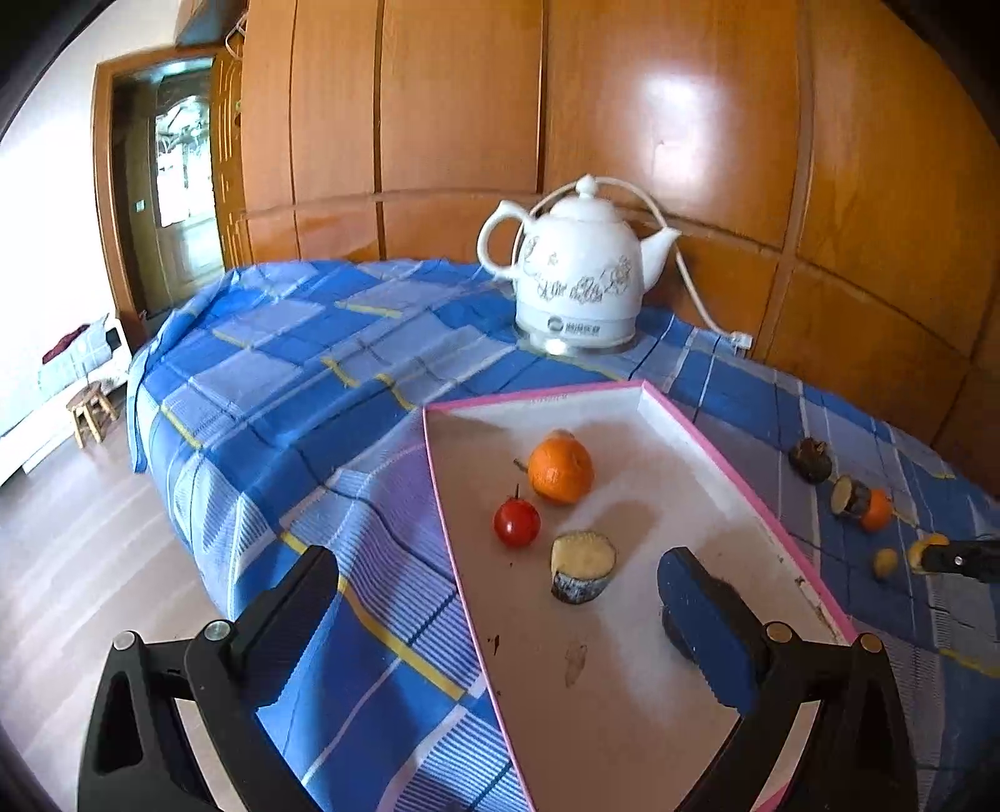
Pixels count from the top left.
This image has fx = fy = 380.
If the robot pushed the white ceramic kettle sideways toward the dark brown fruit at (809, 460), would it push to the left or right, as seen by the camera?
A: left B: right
B
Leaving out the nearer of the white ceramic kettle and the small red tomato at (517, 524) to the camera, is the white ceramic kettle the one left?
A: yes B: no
A
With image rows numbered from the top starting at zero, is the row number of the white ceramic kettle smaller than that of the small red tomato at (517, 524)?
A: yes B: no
A
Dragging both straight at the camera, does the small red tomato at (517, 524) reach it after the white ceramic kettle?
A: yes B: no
B
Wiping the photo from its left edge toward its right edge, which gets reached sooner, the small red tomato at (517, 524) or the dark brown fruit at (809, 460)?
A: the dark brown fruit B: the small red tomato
B
